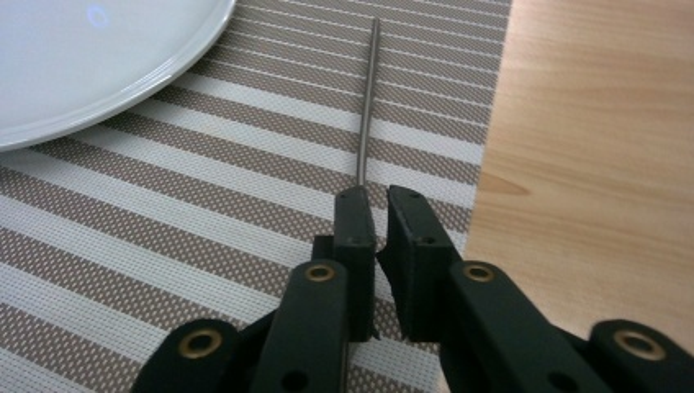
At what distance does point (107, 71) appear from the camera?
0.595 ft

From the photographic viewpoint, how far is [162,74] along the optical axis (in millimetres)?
158

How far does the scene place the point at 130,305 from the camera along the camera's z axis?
122 millimetres

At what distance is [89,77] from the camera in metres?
0.18

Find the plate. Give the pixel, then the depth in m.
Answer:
(81,66), 0.184 m

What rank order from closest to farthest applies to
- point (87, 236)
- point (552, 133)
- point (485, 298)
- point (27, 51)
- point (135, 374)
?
point (485, 298)
point (135, 374)
point (87, 236)
point (552, 133)
point (27, 51)

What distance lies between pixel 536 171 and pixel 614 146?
4.0cm

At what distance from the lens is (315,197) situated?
0.14 metres

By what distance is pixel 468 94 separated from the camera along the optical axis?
0.17 meters

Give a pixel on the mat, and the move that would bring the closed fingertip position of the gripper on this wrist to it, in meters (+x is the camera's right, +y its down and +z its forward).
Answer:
(164,203), offset (-0.082, -0.003, 0.031)

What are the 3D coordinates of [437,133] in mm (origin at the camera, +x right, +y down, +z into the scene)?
(41, -28, 160)

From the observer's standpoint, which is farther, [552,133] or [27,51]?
[27,51]

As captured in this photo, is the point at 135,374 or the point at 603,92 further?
the point at 603,92

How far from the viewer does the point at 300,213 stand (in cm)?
14.0

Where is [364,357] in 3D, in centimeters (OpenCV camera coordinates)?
(0.6, 5.2, 11.3)

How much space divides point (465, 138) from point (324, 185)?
6.7cm

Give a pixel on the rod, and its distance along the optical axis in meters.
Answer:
(369, 99), 0.168 meters

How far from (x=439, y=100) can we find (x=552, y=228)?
7.6cm

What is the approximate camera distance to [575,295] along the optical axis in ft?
0.40

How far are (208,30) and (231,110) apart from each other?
0.139ft
